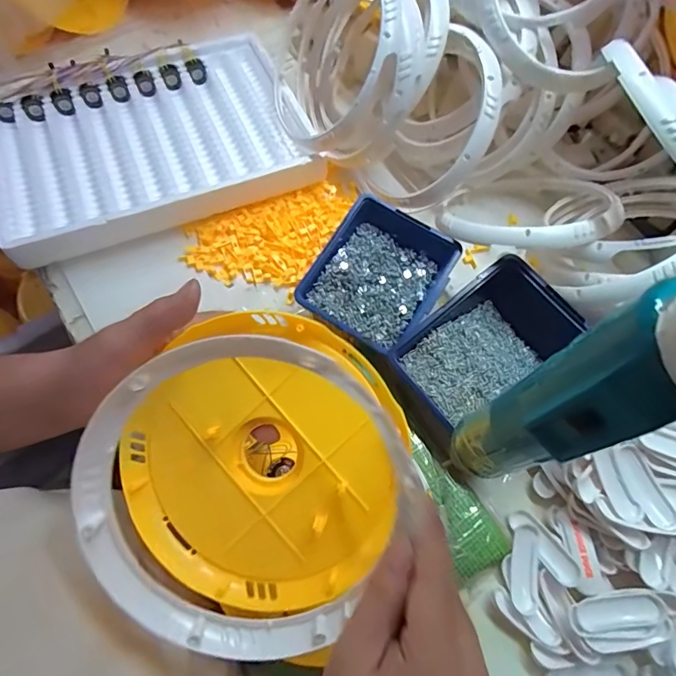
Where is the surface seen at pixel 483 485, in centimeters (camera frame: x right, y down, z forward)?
(13.9, 14.1, 43.3)

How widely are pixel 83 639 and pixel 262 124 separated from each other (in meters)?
0.647

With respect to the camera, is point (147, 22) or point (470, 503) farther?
point (147, 22)

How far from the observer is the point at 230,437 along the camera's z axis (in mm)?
305

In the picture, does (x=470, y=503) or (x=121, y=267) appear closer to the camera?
(x=470, y=503)

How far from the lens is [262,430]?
30.7 centimetres

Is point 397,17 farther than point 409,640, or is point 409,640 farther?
point 397,17

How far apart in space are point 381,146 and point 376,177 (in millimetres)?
68

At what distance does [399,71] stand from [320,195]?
158 millimetres

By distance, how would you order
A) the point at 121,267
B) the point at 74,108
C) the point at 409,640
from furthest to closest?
the point at 74,108 → the point at 121,267 → the point at 409,640

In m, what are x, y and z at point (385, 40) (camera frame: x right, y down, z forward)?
(0.043, -0.271, 0.413)

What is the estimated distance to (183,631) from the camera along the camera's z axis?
260 millimetres

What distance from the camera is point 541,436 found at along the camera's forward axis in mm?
147

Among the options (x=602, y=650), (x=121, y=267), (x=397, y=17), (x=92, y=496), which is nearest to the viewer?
(x=92, y=496)

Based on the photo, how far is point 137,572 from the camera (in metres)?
0.260

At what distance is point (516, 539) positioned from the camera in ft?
1.336

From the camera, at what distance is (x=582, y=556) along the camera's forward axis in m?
0.391

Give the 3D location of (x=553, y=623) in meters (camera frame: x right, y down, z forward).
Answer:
(0.178, 0.236, 0.375)

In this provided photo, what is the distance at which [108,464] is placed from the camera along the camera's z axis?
0.251m

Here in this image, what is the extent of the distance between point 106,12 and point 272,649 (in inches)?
31.86

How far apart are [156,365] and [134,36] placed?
61.8 centimetres

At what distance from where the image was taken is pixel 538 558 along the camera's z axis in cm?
39.8

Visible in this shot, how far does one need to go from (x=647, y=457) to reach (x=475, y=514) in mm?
156
